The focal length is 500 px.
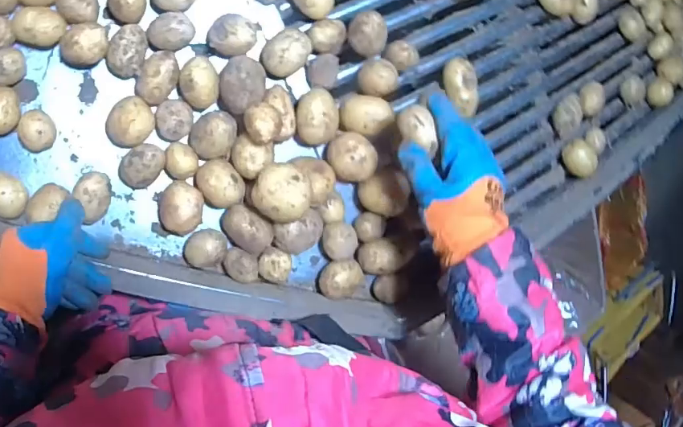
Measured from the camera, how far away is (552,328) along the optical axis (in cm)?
38.1

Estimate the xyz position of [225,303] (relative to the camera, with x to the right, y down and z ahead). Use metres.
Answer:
(-0.114, 0.092, 0.487)

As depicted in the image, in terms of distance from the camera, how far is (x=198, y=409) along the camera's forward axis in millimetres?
211

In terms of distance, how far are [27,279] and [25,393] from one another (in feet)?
0.324

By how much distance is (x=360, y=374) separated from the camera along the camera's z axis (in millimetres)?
268

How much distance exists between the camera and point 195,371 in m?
0.236

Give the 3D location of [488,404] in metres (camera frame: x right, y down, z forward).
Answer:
(0.131, 0.158, 0.383)

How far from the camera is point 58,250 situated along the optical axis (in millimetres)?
366

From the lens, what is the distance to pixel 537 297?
39.2cm

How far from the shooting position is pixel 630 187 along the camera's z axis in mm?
1024

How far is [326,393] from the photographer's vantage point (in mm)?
234

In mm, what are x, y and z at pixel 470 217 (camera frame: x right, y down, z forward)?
(112, 5, 417)

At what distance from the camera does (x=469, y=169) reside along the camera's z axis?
42.5 centimetres
